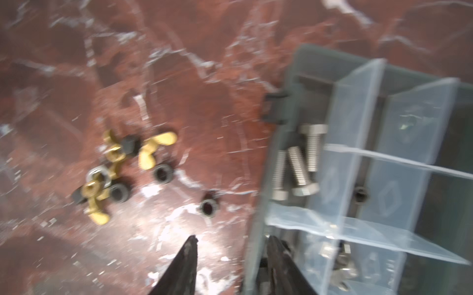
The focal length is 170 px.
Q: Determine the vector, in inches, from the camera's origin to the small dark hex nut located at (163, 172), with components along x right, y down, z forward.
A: (-3.1, 1.0, 7.5)
